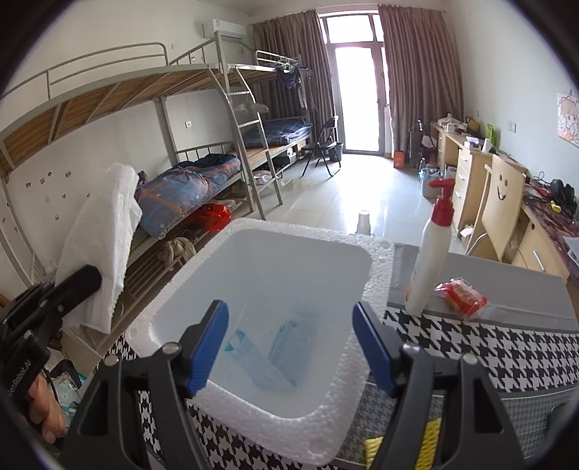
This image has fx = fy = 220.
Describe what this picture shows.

A room with bunk beds, desks and curtains is seen behind a patterned surface holding a white foam box, a pump bottle and a few packets, with black gripper fingers at the bottom edge.

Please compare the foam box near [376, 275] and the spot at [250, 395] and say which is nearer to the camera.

the foam box near [376, 275]

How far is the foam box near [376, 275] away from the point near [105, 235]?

0.185 metres

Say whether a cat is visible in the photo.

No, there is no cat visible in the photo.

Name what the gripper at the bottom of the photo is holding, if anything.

It doesn't appear to be holding anything.

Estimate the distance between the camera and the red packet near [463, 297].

0.259 metres

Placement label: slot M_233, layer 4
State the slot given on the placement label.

M_233

